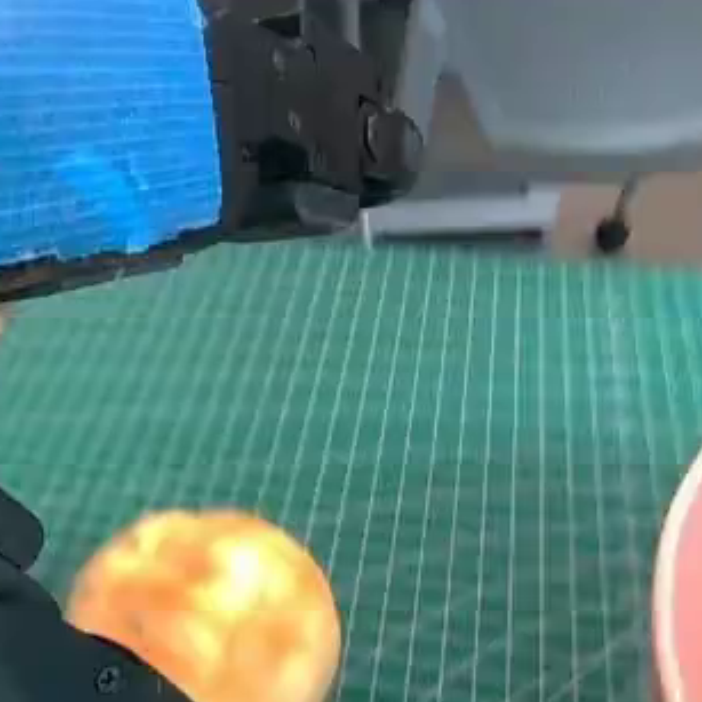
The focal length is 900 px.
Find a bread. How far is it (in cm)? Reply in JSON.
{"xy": [218, 597], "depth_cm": 24.0}
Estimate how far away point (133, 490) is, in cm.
33.0
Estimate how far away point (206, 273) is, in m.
0.420
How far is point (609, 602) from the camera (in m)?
0.282
